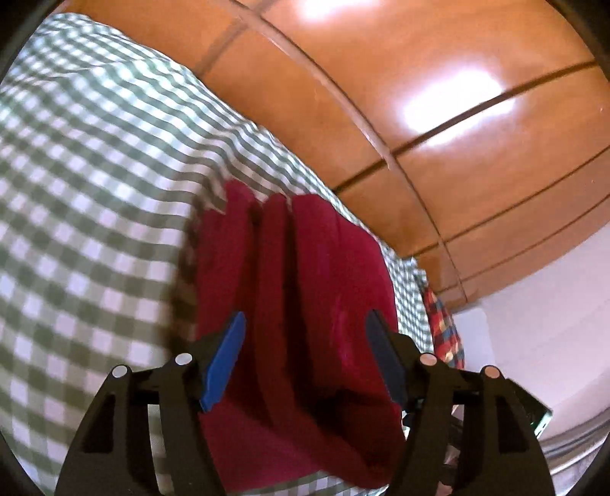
What's the camera depth reading for the surface at [491, 262]? Use a full sentence.

The surface at [491, 262] has a depth from the camera of 77.4 centimetres.

What's the camera depth reading for the surface at [474, 321]? Use a full sentence.

The surface at [474, 321] has a depth from the camera of 105.2 centimetres.

What's the camera depth reading for the surface at [405, 372]? Use a full sentence.

The surface at [405, 372] has a depth from the camera of 7.0 centimetres.

What's the camera depth reading for the surface at [196, 198]? Use a full sentence.

The surface at [196, 198] has a depth from the camera of 19.3 centimetres.

What's the camera depth reading for the surface at [140, 161]? Use a full sentence.

The surface at [140, 161] has a depth from the camera of 16.9 centimetres.

What's the camera depth reading for the surface at [243, 141]? Use a full sentence.

The surface at [243, 141] has a depth from the camera of 29.3 centimetres.

Tell me how far into the scene the surface at [177, 145] sits, measured from the camera. Use a full sentence.

The surface at [177, 145] sits 20.8 centimetres from the camera.

